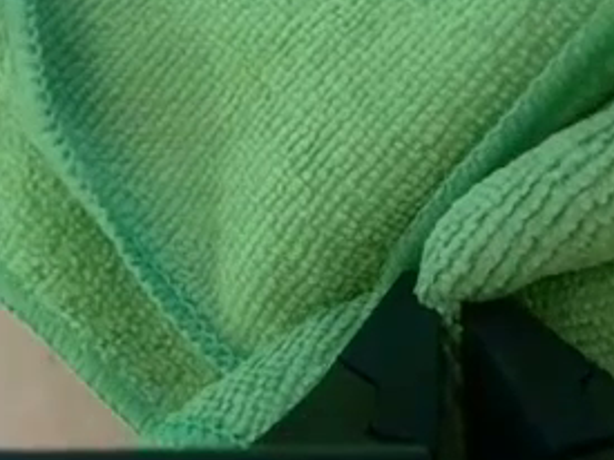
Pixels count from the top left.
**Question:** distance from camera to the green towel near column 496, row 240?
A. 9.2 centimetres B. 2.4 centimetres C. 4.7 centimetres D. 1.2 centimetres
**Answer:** A

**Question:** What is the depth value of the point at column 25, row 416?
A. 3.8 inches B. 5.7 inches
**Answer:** B

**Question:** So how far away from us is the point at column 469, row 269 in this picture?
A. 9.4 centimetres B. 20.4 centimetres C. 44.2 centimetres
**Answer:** A

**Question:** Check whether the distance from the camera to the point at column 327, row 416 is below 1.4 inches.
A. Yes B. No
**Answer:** B

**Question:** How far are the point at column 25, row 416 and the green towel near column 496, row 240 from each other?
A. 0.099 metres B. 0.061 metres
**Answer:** A

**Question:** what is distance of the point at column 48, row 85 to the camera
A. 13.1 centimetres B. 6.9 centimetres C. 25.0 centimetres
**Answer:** A

